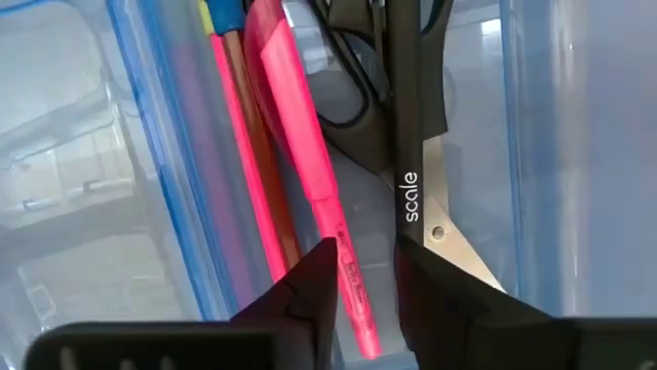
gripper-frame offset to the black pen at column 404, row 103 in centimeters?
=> Relative to the gripper's fingertips, the black pen at column 404, row 103 is positioned 1.4cm to the right, 4.5cm up and 1.6cm forward.
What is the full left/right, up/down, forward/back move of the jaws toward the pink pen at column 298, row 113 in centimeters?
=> I can touch the pink pen at column 298, row 113 with my fingertips by moving 2.0cm to the left, 4.2cm up and 0.9cm forward.
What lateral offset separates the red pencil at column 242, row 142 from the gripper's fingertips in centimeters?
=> The arm's lateral step to align the jaws with the red pencil at column 242, row 142 is 4.2cm to the left.
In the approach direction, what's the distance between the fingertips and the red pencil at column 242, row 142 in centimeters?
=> The gripper's remaining advance to be level with the red pencil at column 242, row 142 is 2.1cm.
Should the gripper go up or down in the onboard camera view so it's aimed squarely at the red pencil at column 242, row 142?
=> Seen from the hand camera, aiming at the red pencil at column 242, row 142 calls for a shift up.
